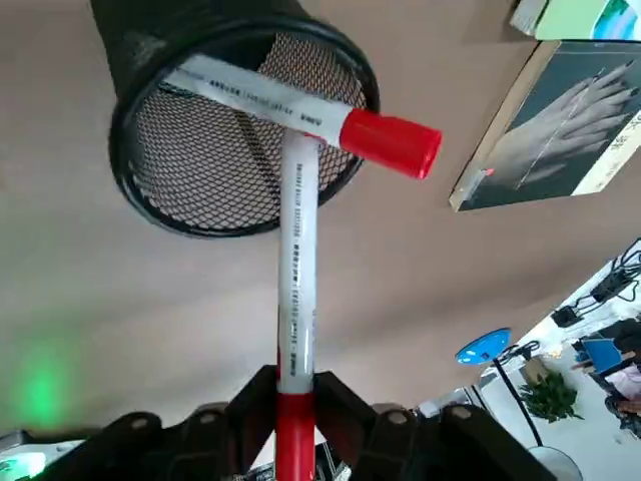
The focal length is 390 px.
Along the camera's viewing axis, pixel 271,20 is 103 mm out.
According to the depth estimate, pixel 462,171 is 358 mm from the camera.
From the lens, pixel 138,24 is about 134 mm away.
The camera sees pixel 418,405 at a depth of 1253 mm.
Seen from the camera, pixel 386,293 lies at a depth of 499 mm.
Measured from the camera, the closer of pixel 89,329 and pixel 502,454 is pixel 502,454.
